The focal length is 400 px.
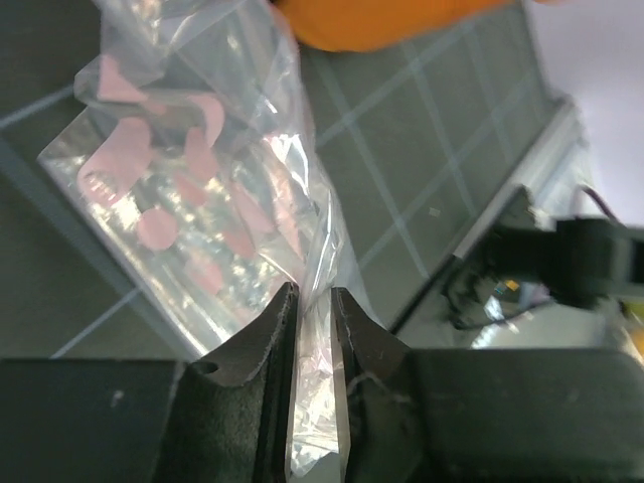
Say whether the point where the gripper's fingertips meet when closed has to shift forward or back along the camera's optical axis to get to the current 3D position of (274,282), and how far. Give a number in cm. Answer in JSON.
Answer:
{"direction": "forward", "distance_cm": 13.0}

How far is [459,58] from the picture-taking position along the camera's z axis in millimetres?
415

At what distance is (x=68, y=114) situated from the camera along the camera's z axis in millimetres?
209

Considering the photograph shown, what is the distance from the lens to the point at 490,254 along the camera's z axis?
44.6 centimetres

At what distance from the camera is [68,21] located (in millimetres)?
207

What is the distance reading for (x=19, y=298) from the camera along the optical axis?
20.1 cm

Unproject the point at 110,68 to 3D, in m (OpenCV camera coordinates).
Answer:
(-0.119, -0.097, 0.218)

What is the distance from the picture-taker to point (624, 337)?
69.3 cm

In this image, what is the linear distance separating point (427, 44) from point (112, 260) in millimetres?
340

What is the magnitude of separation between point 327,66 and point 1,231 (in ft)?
0.792

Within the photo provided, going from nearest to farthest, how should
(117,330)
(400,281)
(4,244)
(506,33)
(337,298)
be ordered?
(337,298), (4,244), (117,330), (400,281), (506,33)

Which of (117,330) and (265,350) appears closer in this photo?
(265,350)

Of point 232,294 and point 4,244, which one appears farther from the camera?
point 232,294

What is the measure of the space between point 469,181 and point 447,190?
0.043 m

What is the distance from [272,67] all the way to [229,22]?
3.7cm

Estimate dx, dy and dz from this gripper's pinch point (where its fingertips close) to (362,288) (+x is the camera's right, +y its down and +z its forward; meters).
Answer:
(0.038, 0.021, 0.199)

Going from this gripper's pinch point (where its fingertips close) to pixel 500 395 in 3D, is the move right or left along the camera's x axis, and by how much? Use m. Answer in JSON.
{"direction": "right", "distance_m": 0.018}

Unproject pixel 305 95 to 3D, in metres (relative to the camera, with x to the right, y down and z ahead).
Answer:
(-0.013, -0.113, 0.300)

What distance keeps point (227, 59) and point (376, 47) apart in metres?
0.107

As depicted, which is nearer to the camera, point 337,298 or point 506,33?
point 337,298

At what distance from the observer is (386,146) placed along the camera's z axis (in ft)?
1.171

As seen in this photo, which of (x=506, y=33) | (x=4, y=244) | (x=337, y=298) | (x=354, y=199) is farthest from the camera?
(x=506, y=33)

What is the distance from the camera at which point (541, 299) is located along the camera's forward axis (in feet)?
1.771

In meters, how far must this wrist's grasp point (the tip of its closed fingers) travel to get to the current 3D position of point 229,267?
0.129

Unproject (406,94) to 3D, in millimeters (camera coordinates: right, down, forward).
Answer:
(78, -140, 368)

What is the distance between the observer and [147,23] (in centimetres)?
22.5

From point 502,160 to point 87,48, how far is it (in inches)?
17.32
